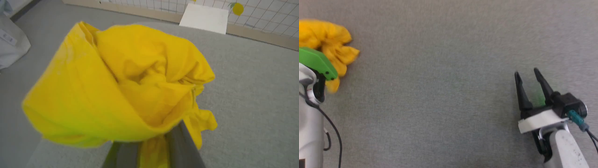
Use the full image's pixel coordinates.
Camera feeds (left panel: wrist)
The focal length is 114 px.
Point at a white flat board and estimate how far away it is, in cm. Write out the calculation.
Pixel: (203, 17)
Opposite edges: (183, 13), (227, 21)
Apparent span = √((227 − 183)² + (21 − 13)²) = 45 px
Physical span ≈ 21.7 cm
Depth = focal length × physical span / apparent span = 114 × 21.7 / 45 = 55.0 cm
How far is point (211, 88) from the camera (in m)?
0.167
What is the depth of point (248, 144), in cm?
12.9
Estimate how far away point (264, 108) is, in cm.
14.6
